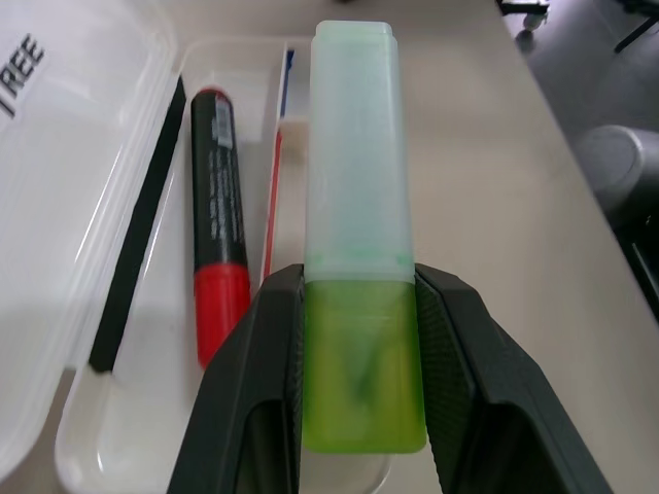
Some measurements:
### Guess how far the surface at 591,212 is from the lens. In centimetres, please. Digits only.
17.7

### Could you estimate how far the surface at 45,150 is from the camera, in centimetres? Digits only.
12.2

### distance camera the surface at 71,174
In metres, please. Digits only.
0.129

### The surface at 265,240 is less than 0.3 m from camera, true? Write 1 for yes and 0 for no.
1

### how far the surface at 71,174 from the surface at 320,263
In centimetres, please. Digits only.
9.3

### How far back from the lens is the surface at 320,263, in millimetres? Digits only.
90

